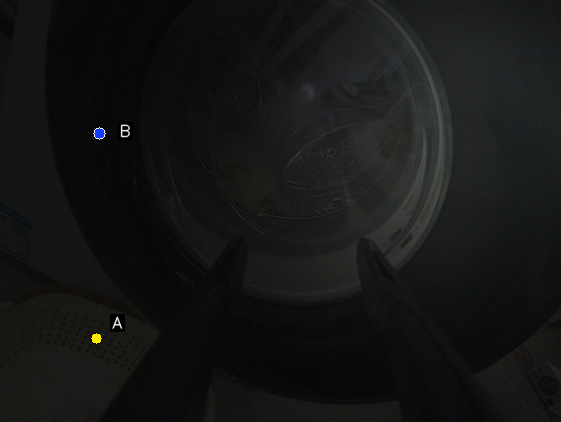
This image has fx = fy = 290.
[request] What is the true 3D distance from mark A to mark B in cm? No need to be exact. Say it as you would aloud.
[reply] thirty-three centimetres
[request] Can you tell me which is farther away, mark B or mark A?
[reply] mark A
